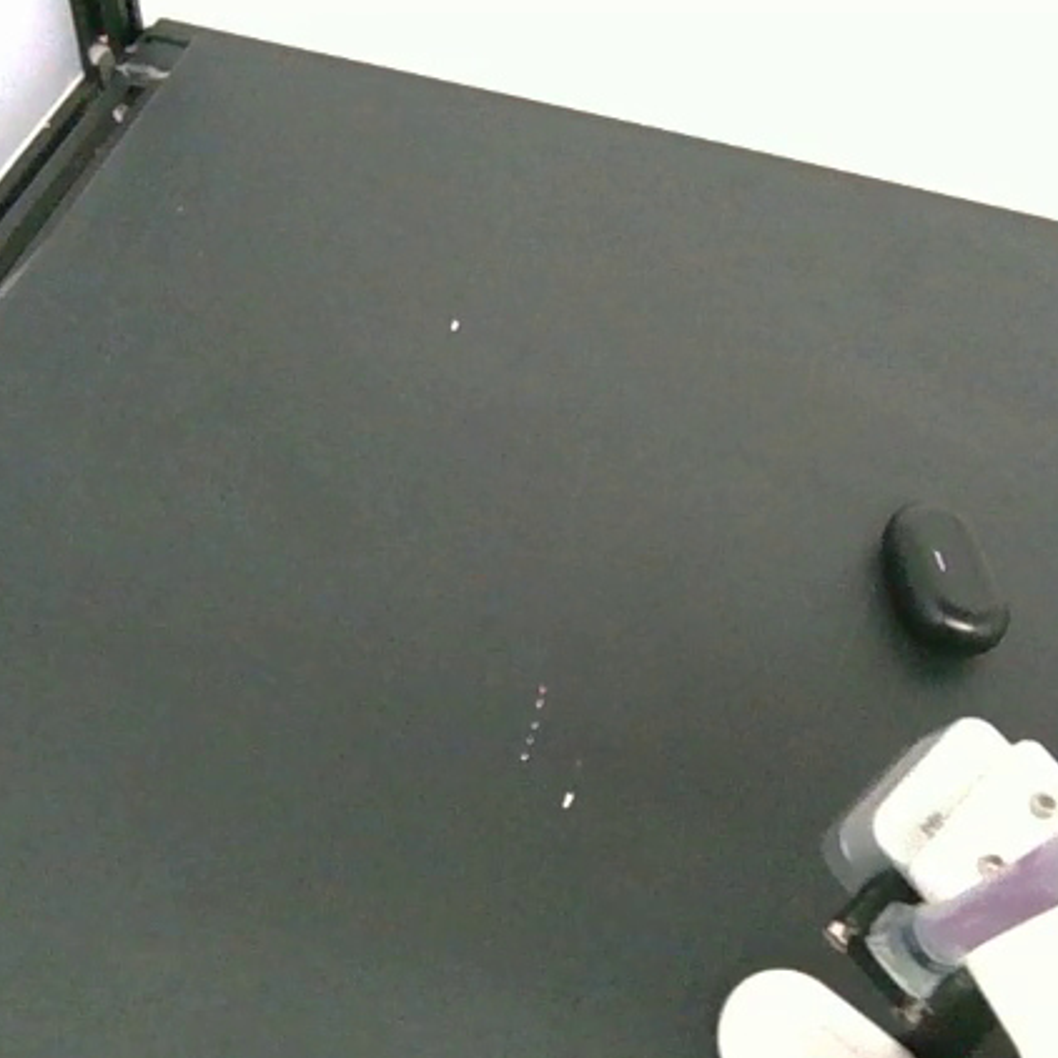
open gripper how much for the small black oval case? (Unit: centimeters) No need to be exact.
approximately 4cm
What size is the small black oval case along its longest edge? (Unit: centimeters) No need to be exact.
approximately 6cm
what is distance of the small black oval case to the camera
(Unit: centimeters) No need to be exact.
approximately 41cm
